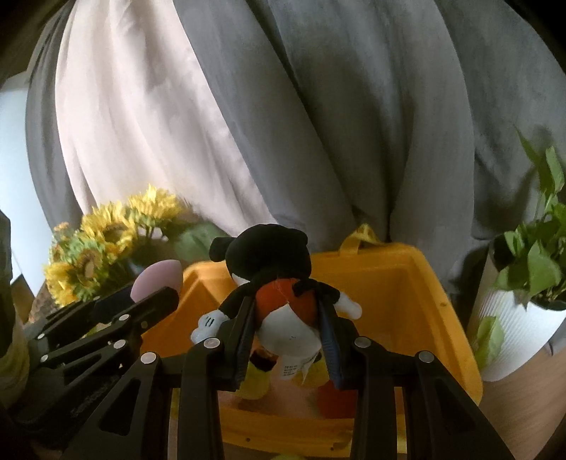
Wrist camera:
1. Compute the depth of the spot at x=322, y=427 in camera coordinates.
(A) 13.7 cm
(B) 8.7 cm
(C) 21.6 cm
(B)
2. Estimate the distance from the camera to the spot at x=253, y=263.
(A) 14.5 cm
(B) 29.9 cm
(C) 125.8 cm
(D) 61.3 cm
(A)
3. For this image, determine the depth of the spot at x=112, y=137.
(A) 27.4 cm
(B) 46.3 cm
(A)
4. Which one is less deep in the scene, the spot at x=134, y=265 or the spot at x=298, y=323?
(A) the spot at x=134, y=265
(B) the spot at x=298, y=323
(B)
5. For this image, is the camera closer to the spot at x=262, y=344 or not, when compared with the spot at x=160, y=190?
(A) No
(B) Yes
(B)
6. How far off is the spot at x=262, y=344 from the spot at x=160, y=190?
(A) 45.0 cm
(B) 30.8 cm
(B)
